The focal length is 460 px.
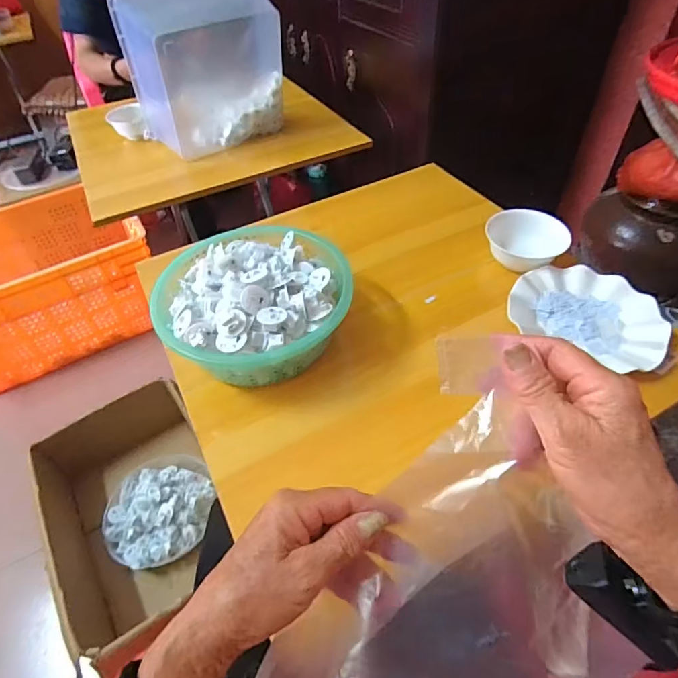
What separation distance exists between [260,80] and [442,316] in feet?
2.344

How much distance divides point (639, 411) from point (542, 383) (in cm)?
4.8

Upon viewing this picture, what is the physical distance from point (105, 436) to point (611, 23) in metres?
1.493

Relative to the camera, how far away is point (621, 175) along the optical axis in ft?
3.603

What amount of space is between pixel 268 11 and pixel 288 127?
0.237 m

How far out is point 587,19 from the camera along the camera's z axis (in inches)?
41.79

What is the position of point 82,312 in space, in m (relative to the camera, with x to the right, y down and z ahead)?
(-0.673, -0.070, 1.179)

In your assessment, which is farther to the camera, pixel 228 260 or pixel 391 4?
pixel 391 4

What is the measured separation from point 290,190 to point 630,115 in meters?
0.936

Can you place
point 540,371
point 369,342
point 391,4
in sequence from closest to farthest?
point 540,371, point 369,342, point 391,4

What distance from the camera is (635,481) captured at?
0.232 m

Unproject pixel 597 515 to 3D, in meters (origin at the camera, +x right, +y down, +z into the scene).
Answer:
(0.133, 0.091, 0.241)

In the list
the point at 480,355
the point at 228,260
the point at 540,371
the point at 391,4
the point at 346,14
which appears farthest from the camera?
the point at 346,14

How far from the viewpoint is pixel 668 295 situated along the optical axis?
47.32 inches

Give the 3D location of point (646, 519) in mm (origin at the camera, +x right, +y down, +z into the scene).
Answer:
(150, 88, 228)

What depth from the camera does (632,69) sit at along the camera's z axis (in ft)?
3.490

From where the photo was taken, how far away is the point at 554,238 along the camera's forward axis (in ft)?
2.148

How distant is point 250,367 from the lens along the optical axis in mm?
513

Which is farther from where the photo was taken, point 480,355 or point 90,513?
point 90,513

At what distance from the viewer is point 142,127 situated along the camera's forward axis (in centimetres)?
103.3

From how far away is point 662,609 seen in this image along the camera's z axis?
24.7 centimetres

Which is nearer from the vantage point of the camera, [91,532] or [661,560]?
[661,560]

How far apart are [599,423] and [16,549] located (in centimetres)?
119.7
